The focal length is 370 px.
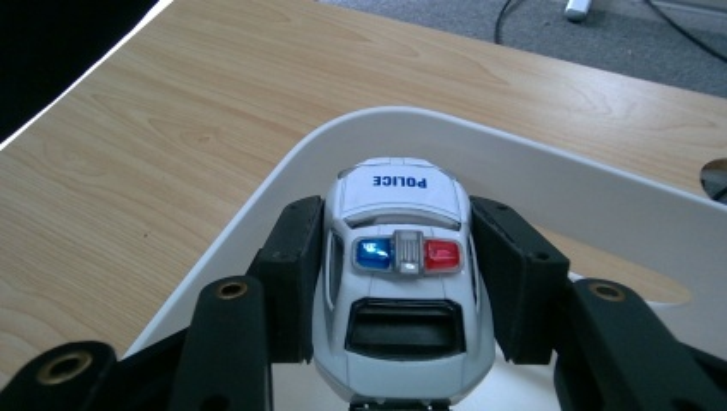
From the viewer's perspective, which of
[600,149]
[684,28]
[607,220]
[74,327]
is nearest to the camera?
[607,220]

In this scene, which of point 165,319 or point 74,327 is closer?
point 165,319

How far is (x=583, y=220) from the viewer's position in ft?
0.39

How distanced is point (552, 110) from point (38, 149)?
436mm

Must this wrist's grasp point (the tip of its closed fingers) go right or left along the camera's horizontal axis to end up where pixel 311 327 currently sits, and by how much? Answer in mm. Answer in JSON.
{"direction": "left", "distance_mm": 19}

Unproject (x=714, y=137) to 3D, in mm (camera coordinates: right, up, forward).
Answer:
(264, 50, 278)

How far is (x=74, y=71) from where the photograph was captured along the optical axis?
975 millimetres

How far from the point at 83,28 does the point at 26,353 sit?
41.19 inches

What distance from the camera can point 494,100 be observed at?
0.31 metres

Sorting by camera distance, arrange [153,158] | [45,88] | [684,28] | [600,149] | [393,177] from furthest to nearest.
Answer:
[684,28] → [45,88] → [153,158] → [600,149] → [393,177]

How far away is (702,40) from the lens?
1204 mm

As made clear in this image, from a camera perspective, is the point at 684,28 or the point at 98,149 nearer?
the point at 98,149

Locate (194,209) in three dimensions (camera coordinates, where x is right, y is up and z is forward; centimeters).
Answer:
(-12.6, -0.4, 28.0)

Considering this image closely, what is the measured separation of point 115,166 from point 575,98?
0.38 meters

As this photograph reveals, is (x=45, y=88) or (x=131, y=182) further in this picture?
(x=45, y=88)

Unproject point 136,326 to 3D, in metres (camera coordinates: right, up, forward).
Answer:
(-0.147, -0.079, 0.240)

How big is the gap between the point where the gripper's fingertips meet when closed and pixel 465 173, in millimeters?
35

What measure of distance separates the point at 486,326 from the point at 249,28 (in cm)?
40.1

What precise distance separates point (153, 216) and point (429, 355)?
274mm

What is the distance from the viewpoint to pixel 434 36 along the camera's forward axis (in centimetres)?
35.6

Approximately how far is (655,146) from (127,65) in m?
0.47

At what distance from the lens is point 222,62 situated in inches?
14.12

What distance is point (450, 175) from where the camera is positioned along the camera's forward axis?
0.09 m

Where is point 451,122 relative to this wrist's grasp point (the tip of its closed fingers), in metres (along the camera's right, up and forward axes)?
(0.018, 0.032, 0.001)

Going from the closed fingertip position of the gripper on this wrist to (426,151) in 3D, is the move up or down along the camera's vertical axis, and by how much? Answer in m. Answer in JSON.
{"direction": "up", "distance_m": 0.025}

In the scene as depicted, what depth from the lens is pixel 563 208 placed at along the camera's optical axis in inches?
4.68

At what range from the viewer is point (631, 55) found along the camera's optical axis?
3.907 feet
